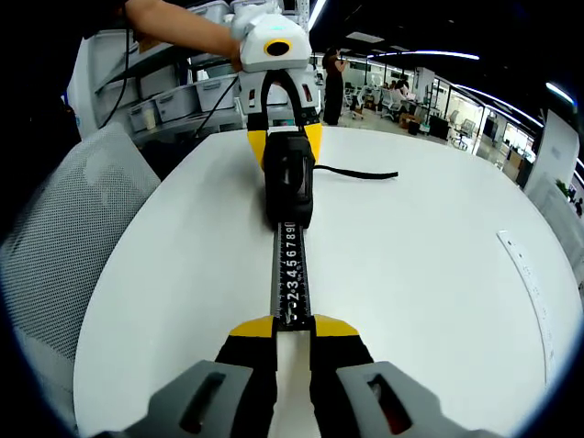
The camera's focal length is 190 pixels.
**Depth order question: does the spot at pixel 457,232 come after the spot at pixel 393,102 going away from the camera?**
No

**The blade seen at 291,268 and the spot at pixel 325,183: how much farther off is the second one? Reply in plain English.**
The depth of the spot at pixel 325,183 exceeds that of the blade seen at 291,268 by 4.6 inches.

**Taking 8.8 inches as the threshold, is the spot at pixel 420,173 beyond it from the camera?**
Yes

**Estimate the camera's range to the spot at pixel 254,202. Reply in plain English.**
Seen from the camera, the spot at pixel 254,202 lies at a depth of 9.3 inches.

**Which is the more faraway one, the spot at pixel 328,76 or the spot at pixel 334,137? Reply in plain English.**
Depth comparison of the spot at pixel 328,76 and the spot at pixel 334,137: the farther is the spot at pixel 328,76.

